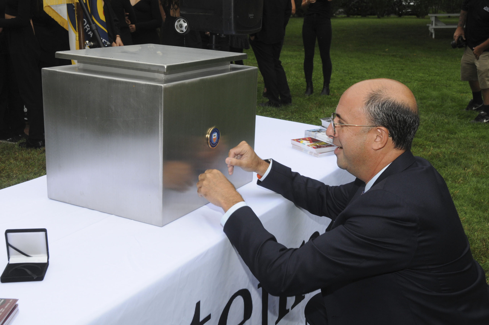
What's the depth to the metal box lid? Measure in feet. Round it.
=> 5 ft
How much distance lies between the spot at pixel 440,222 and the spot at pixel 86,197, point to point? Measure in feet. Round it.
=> 3 ft
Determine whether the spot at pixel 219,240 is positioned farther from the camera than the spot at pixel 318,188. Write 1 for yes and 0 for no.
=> 0
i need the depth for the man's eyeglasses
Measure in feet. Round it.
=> 5 ft
